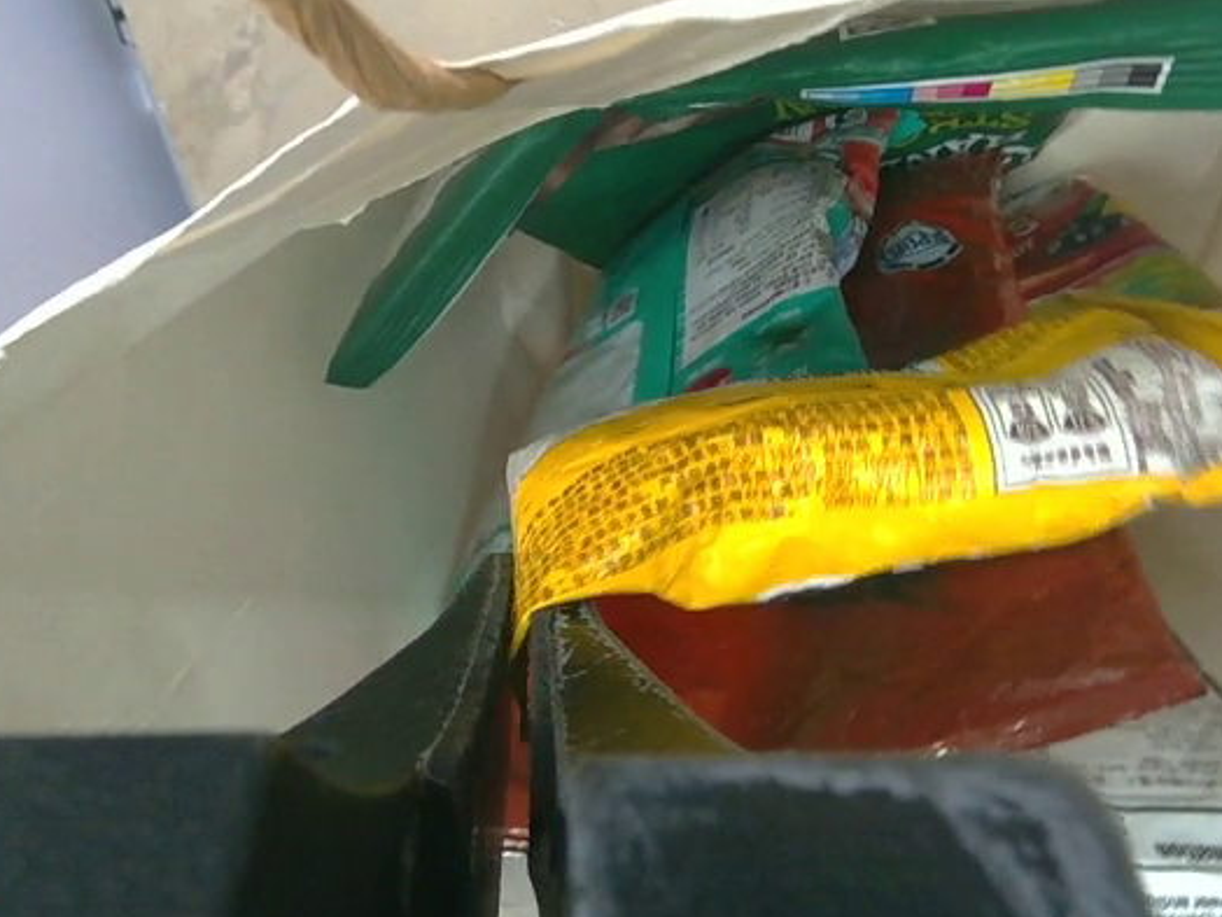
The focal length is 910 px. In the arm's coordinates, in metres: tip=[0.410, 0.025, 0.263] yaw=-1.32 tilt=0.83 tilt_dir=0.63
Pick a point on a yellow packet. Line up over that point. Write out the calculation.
Yellow packet: pixel (1106, 407)
Where the gripper would land: (776, 434)
Offset right in the picture ~ 0.084 m
Offset up in the picture ~ 0.027 m
Picture right, in the arm's axes = (cos(yaw), sin(yaw)) = (cos(-1.32), sin(-1.32)) = (0.248, -0.969)
Picture up, in the arm's axes = (-sin(yaw), cos(yaw)) = (0.969, 0.248)
Move = offset right * picture right + offset up * picture up = 0.084 * (0.248, -0.969) + 0.027 * (0.969, 0.248) = (0.047, -0.075) m
Target = tip + move = (0.410, 0.025) + (0.047, -0.075) = (0.457, -0.050) m
Distance to move = sqrt(0.047**2 + (-0.075)**2) = 0.089 m
Lined up before moving (within 0.02 m)? 0.089 >= 0.02, so no
